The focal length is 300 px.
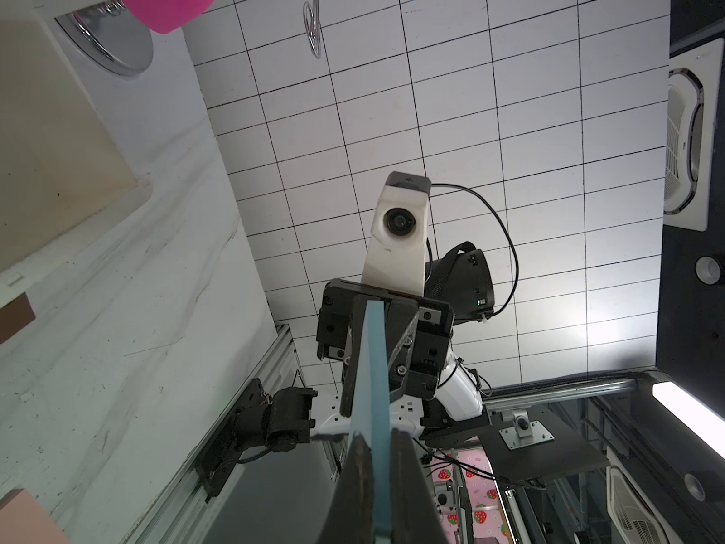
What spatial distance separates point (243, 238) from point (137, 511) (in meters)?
0.47

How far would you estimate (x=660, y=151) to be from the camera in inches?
24.72

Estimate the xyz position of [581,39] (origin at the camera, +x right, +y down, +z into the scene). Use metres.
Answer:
(0.436, -0.435, 0.590)

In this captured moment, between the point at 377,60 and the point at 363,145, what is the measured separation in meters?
0.16

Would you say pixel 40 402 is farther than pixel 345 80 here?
No

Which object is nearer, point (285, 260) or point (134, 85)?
point (134, 85)

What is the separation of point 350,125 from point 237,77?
0.26 metres

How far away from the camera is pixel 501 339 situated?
78.7cm

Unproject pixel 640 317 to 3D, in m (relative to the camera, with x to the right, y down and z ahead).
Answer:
(0.697, 0.106, 0.735)

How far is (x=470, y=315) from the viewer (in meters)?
0.28

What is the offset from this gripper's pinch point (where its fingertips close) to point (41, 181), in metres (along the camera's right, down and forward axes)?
(-0.259, -0.118, 0.158)

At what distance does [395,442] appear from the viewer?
3.33 inches

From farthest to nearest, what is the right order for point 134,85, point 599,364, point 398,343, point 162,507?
point 599,364
point 134,85
point 162,507
point 398,343

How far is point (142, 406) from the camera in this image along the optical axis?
1.306 ft

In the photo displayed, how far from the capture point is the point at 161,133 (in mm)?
510

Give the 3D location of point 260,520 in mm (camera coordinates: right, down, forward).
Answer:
(-190, 438, 580)

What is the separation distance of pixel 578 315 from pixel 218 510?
0.85m

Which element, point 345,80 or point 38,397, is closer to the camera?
point 38,397

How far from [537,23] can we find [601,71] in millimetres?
161

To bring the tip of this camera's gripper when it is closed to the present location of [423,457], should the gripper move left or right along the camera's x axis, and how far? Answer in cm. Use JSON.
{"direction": "right", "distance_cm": 12.6}

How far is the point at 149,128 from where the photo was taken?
0.48 m

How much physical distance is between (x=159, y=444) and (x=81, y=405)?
0.12 meters

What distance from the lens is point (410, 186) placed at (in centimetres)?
18.4

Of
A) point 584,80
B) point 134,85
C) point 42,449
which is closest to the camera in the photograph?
point 42,449

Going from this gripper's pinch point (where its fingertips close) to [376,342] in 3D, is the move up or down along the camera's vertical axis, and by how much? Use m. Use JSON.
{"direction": "up", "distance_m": 0.028}

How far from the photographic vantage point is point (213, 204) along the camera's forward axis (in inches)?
24.23

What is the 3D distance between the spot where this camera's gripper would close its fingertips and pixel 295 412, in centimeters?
46.2
